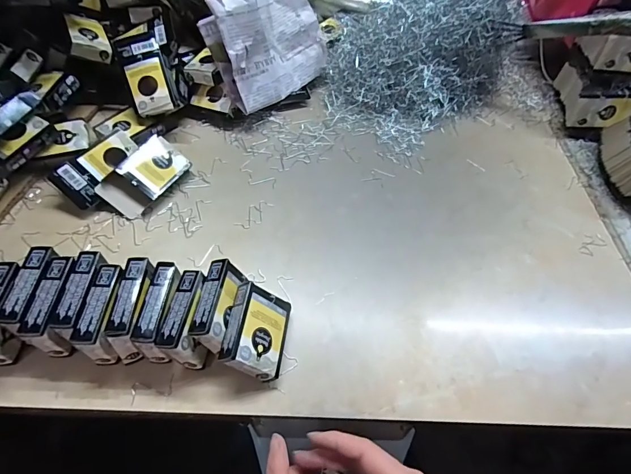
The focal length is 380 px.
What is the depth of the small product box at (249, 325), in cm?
35.1
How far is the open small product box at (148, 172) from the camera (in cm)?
45.2
